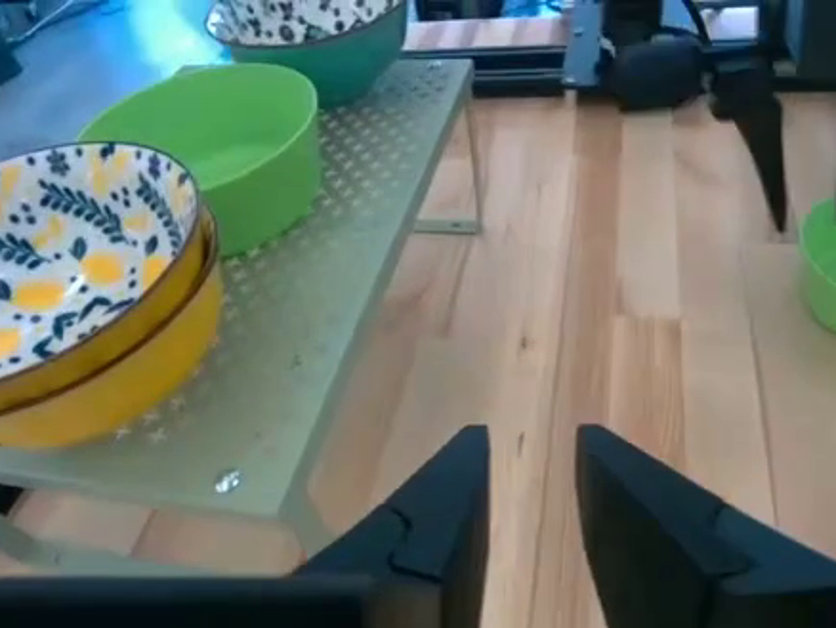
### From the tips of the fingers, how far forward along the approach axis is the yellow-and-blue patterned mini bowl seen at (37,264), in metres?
0.143

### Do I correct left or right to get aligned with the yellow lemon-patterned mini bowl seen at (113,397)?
left

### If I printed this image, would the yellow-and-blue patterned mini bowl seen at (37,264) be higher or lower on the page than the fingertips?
Higher

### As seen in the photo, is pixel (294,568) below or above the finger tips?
Below

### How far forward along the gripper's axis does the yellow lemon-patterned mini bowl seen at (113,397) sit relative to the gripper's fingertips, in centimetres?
7.9

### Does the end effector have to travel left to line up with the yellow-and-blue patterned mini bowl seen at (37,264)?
Yes

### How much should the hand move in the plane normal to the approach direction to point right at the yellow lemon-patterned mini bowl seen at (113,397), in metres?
left: 0.125, down: 0.025

